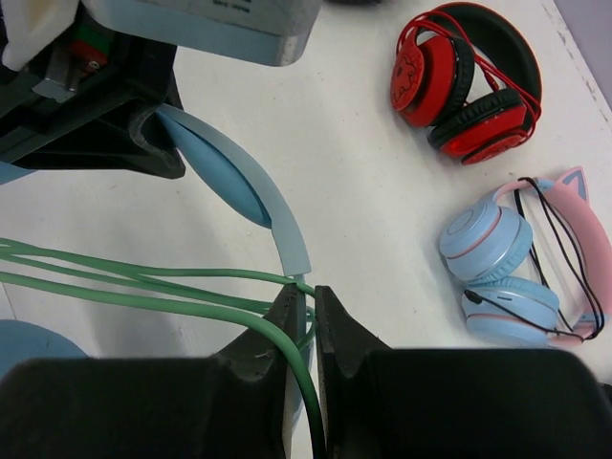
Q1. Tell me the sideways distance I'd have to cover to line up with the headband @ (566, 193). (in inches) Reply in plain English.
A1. 11.3 inches right or so.

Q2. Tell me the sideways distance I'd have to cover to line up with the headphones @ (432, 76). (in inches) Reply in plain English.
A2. From here, 4.6 inches right.

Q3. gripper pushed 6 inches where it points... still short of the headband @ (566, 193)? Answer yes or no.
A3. yes

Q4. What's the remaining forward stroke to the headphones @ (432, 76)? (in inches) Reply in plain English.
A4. About 10.0 inches, forward only.

